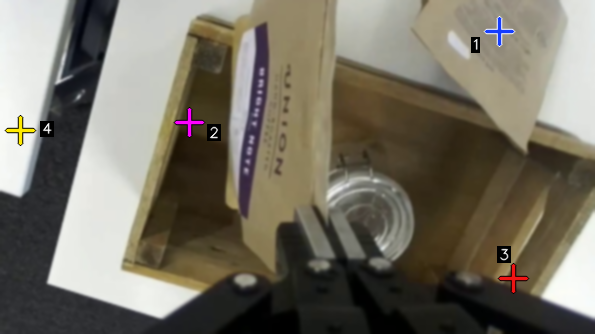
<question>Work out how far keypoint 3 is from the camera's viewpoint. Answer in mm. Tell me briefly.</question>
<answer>510 millimetres from the camera.</answer>
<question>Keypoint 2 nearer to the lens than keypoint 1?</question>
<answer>no</answer>
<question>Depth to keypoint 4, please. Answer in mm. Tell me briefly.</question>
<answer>Somewhere near 510 millimetres.</answer>
